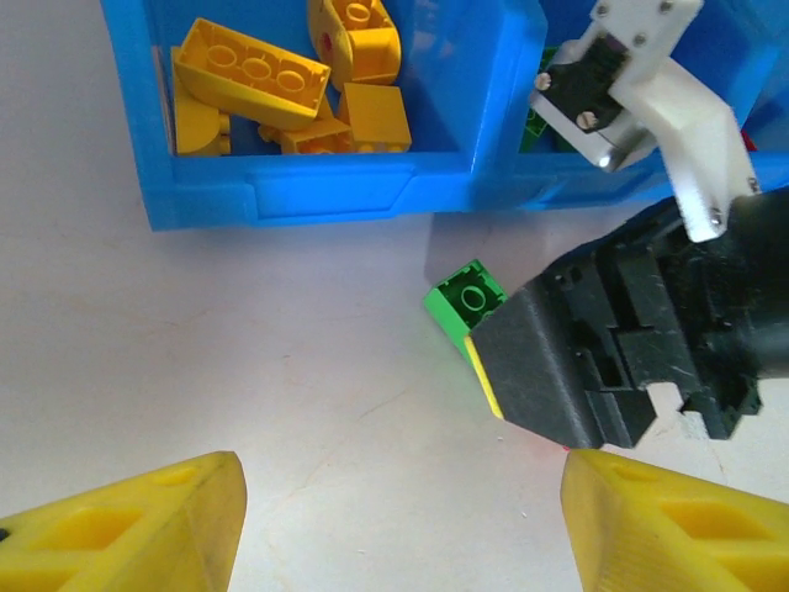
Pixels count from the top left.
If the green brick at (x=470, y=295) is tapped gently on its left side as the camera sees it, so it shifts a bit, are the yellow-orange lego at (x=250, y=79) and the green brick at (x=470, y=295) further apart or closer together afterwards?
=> Further apart.
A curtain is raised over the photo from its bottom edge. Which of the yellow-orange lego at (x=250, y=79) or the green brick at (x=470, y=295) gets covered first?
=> The green brick.
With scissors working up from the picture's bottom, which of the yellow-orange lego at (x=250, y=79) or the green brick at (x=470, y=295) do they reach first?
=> The green brick.
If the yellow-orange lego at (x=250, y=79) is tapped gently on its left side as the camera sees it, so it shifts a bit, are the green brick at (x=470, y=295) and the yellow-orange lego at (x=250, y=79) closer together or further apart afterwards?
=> Closer together.
